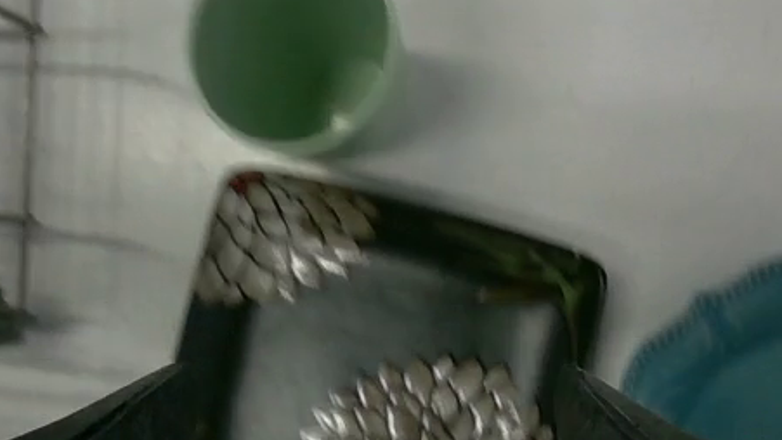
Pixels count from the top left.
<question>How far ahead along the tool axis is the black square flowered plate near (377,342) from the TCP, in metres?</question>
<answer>0.12m</answer>
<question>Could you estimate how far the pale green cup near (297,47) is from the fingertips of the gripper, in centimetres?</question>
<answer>21cm</answer>
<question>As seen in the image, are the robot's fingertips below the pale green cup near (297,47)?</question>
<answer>yes</answer>
